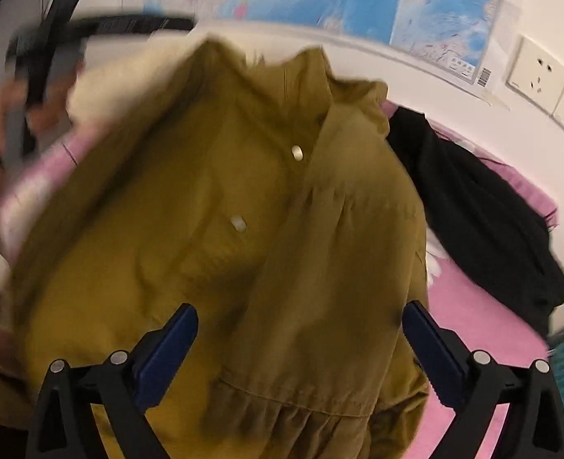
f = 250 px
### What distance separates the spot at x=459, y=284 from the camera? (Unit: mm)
193mm

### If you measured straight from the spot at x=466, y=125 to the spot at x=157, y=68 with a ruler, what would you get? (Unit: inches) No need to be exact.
17in

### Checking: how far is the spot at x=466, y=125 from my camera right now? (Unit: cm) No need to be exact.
26cm

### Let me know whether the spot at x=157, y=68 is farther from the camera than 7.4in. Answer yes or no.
yes

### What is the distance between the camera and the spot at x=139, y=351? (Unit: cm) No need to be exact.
7cm

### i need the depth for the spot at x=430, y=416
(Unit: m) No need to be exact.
0.12m

